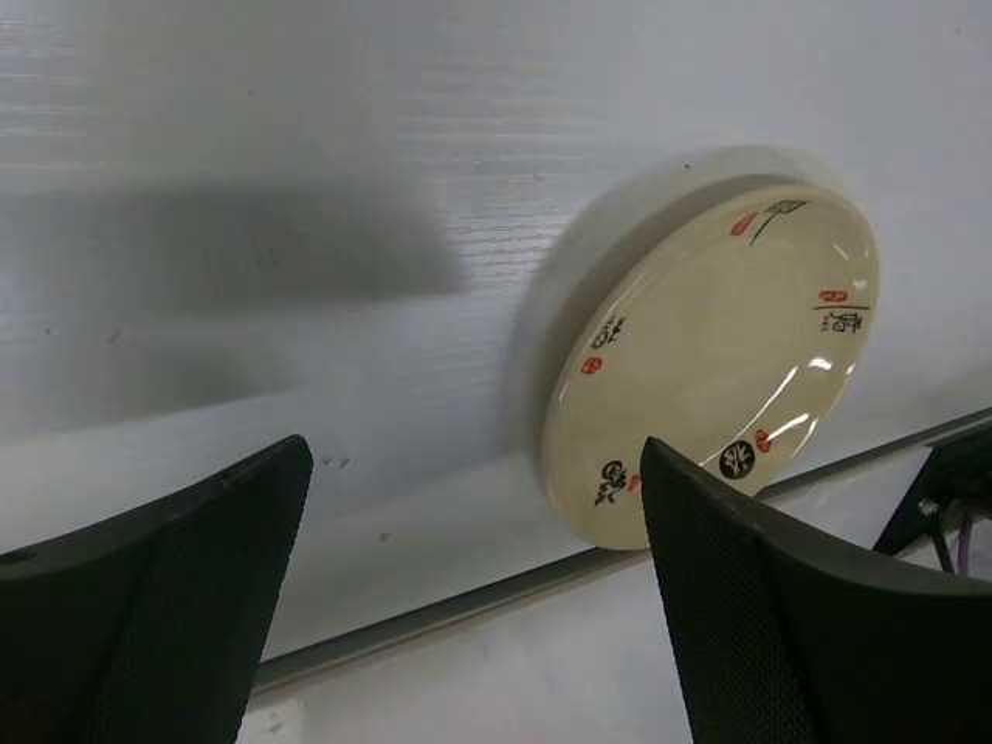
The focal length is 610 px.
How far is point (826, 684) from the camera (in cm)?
6.4
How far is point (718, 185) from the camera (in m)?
0.19
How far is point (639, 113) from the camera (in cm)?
16.5
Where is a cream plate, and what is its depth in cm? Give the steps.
Location: (724, 344)
Edges: (573, 532), (844, 201)
Size in pixels = sqrt((844 - 573)^2 + (532 - 201)^2) = 428 px
Physical size: about 14.9 cm
Depth = focal length * physical size / size in pixels = 610 * 14.9 / 428 = 21.2 cm
